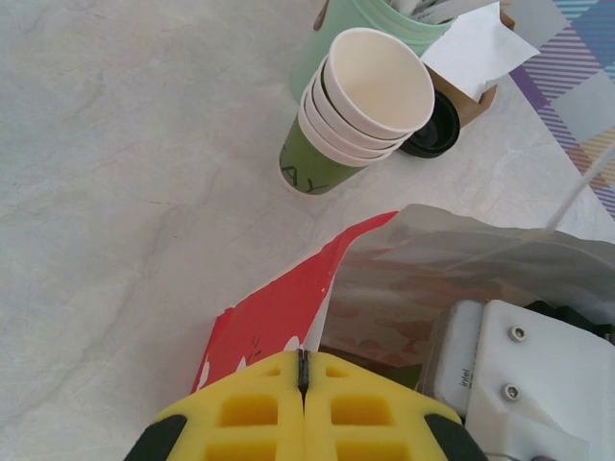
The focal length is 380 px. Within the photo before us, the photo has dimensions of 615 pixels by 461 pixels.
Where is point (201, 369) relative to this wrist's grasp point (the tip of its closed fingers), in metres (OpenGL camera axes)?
(-0.079, -0.071, -0.197)

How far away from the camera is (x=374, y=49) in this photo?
0.949 ft

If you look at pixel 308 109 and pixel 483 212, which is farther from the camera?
pixel 483 212

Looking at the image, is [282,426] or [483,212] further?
[483,212]

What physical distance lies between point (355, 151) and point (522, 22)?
561mm

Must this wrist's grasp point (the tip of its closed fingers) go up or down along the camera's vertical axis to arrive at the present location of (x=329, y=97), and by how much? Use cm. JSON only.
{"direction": "up", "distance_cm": 12.9}

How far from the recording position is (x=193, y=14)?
41.7cm

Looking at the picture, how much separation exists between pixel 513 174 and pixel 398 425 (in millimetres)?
571

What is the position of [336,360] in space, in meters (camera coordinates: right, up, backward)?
(0.008, -0.029, -0.084)

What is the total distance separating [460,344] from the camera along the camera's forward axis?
5.40 inches

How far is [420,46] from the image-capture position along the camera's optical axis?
1.096 feet

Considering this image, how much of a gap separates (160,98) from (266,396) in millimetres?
367

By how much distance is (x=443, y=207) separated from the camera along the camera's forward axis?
46.9 centimetres

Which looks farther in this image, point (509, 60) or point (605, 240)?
point (605, 240)

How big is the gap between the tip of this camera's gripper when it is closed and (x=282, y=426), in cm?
3.2

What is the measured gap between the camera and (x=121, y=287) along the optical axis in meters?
0.31

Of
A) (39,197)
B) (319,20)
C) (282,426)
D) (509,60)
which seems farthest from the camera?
(509,60)

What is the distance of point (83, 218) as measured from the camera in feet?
1.03

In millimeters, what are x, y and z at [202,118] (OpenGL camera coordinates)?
(-101, 115, -382)

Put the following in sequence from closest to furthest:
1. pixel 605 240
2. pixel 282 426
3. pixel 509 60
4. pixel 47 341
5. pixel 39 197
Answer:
pixel 282 426 < pixel 47 341 < pixel 39 197 < pixel 509 60 < pixel 605 240

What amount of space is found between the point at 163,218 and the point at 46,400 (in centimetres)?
16.2

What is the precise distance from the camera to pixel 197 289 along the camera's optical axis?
33.0cm

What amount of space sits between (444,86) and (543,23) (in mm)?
315

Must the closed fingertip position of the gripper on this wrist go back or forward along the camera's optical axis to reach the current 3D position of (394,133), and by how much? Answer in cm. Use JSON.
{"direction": "forward", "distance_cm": 17.2}

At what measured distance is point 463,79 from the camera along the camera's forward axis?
497mm

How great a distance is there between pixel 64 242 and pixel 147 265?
66mm

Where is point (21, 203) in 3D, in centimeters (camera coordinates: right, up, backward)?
(-22.5, 2.3, -29.9)
